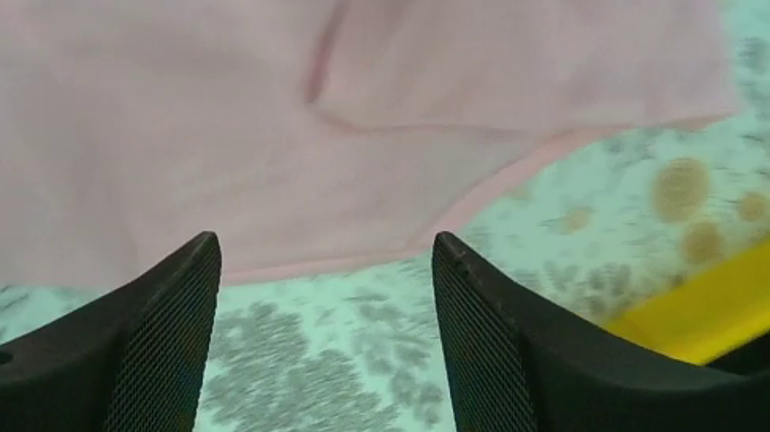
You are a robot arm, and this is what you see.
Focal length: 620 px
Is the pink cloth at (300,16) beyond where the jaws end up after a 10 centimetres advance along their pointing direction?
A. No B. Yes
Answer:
B.
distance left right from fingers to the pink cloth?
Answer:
Left 1.4 centimetres
